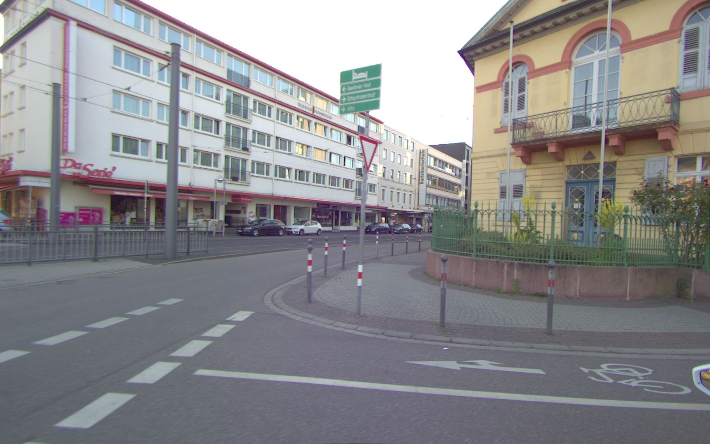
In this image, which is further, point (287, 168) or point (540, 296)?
point (287, 168)

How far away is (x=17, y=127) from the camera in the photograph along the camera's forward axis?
25095 mm

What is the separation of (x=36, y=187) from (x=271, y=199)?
18.4 metres

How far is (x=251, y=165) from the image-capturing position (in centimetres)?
3561

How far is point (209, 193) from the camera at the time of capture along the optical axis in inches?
1232

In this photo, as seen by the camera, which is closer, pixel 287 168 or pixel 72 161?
pixel 72 161

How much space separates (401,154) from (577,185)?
4811 centimetres

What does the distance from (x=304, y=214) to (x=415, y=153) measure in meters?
31.3

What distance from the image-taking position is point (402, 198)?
6304cm

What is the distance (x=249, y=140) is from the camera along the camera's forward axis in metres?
34.7

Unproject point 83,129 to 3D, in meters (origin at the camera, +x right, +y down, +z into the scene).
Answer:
(-17.69, -5.91, 23.47)

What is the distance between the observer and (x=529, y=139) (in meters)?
13.4

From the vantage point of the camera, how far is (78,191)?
23.4 m

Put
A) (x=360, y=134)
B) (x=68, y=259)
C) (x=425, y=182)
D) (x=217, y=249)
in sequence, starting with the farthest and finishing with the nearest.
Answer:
1. (x=425, y=182)
2. (x=217, y=249)
3. (x=68, y=259)
4. (x=360, y=134)

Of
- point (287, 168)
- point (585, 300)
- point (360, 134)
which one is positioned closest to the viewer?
point (360, 134)

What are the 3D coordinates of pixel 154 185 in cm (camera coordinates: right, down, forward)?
(-1529, -279, 2733)

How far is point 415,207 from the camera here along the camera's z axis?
63.0 m

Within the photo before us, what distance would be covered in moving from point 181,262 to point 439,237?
7.04 metres

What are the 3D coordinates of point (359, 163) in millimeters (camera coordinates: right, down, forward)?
(35, -882, 5444)

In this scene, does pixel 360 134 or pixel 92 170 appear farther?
pixel 92 170

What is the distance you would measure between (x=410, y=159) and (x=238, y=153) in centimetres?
3758

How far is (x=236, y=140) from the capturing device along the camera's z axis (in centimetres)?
3396

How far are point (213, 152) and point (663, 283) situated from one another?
31553 mm
